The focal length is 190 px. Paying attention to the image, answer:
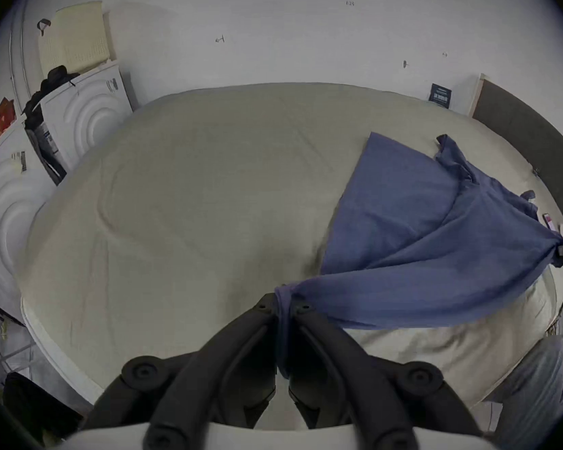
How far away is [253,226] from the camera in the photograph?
0.232 metres

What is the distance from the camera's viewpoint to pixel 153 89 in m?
0.794

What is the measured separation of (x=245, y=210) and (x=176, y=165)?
7.79 inches

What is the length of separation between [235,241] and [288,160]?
16.8cm

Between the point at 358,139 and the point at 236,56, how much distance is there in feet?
2.787

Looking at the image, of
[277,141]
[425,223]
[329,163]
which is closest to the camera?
[425,223]

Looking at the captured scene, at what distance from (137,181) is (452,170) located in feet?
2.102

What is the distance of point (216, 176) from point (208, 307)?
0.203m

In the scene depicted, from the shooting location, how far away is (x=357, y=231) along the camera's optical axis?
0.216 meters

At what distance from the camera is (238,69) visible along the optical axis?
761 mm

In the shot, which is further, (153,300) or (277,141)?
(277,141)

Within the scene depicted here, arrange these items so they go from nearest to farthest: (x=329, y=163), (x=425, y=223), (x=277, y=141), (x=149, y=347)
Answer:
(x=149, y=347), (x=425, y=223), (x=329, y=163), (x=277, y=141)

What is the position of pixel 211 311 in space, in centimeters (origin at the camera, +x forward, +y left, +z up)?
(17.1, 6.9, -8.6)

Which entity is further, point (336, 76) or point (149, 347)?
point (336, 76)

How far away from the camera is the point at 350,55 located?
670 millimetres

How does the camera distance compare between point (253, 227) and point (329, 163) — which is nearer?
point (253, 227)

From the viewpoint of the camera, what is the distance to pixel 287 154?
12.69 inches

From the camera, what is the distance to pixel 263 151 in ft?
1.086

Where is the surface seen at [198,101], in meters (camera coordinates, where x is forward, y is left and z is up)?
(0.614, 0.331, 0.483)

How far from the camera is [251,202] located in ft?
0.835

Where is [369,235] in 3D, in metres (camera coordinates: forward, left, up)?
(0.211, -0.102, -0.013)

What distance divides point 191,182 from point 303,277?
0.230 meters

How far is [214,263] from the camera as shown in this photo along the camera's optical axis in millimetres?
203
